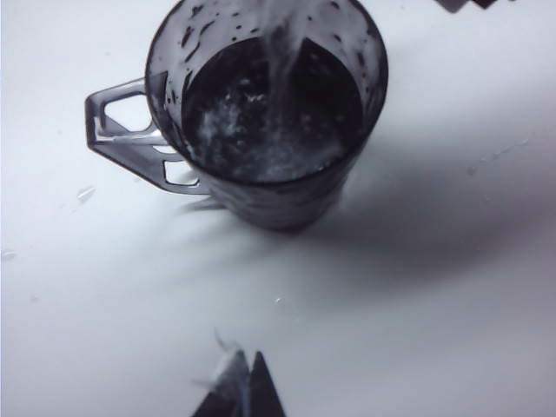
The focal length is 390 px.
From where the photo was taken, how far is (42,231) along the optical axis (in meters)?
0.21

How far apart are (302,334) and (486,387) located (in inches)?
3.62

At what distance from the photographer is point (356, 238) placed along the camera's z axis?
0.680ft

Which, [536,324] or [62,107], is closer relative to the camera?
[536,324]

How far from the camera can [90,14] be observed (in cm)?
23.6

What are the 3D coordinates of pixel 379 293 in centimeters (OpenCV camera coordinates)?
(4.8, 4.3, 20.2)

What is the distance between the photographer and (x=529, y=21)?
0.760ft

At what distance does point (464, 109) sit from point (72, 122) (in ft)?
0.72

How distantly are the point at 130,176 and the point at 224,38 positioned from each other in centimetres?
10.0

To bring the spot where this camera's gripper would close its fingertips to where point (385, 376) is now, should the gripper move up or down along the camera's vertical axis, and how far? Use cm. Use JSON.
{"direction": "down", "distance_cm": 4.4}

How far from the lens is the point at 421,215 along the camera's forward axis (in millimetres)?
209

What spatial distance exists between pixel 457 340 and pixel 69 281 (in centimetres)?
19.9

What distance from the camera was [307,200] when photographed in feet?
0.47

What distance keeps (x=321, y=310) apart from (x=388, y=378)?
4.5 cm

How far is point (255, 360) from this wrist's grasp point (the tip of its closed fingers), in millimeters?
108

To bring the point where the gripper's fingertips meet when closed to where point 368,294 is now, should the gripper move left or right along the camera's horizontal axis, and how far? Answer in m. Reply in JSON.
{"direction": "right", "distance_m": 0.052}

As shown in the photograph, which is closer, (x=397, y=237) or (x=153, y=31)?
(x=397, y=237)

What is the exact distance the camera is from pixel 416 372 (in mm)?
194

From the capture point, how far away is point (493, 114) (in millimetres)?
220

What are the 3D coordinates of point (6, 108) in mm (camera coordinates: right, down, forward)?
(-158, -58, 224)

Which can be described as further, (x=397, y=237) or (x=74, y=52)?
(x=74, y=52)

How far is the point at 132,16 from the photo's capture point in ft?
0.77

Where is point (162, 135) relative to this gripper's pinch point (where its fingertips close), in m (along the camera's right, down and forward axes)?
(-0.032, -0.063, 0.039)

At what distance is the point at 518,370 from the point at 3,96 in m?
0.31

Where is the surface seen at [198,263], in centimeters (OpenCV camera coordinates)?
(-4.5, 2.8, 20.6)
